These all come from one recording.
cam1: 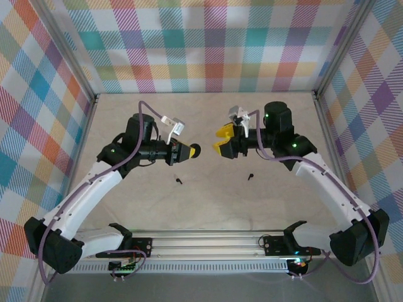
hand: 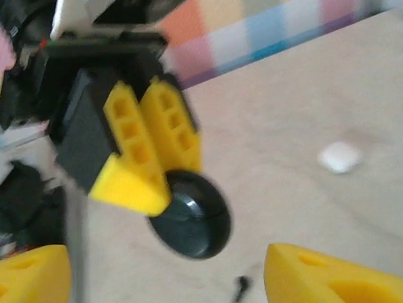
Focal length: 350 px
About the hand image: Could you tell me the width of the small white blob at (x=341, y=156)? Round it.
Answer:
5 centimetres
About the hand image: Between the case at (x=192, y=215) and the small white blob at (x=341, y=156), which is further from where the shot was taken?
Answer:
the small white blob
